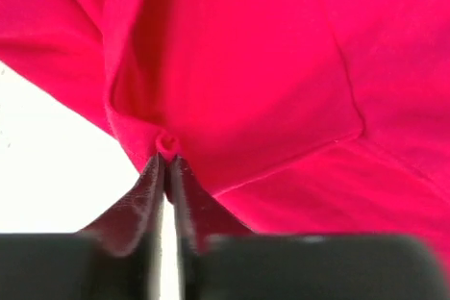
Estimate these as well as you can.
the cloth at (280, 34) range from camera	17.0cm
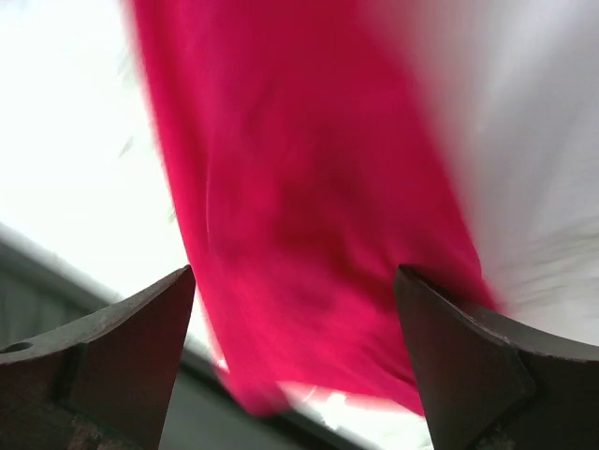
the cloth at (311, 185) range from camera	14.7cm
